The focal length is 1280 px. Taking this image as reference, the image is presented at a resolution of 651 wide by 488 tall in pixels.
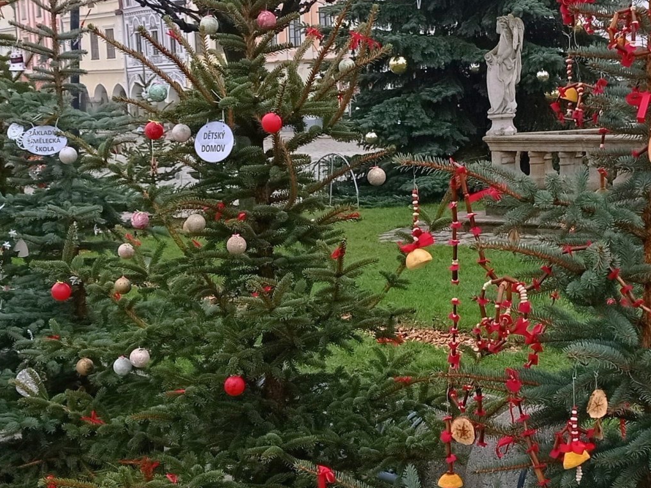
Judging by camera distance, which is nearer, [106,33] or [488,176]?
[488,176]

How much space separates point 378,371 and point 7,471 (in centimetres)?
280

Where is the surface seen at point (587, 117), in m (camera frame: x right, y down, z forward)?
(0.80, -0.39, 3.88)

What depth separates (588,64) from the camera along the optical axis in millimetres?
3844

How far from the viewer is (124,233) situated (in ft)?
20.2

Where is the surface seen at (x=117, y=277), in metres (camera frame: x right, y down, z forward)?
(-1.03, 0.17, 6.45)

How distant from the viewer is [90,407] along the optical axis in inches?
276

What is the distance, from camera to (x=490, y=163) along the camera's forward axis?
12.6 feet

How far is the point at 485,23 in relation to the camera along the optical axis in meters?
22.3

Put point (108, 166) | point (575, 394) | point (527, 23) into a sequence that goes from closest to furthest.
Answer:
1. point (575, 394)
2. point (108, 166)
3. point (527, 23)

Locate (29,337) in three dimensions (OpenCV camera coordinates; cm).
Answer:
(-171, 54, 757)

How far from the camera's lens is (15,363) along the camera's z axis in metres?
7.76

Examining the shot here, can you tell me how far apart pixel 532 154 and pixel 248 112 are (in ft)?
35.5

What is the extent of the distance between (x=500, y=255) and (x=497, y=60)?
11.0 metres

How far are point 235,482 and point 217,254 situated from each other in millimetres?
977

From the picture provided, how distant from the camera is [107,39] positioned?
17.5 ft

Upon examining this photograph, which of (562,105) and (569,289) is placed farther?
(562,105)

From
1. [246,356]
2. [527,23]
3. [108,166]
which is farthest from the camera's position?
[527,23]

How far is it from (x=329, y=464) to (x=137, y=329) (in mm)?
1052

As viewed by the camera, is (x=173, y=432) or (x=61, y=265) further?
(x=61, y=265)

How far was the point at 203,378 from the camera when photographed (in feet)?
18.1

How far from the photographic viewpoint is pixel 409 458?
5624 mm

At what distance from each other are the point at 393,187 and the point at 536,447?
1837 cm
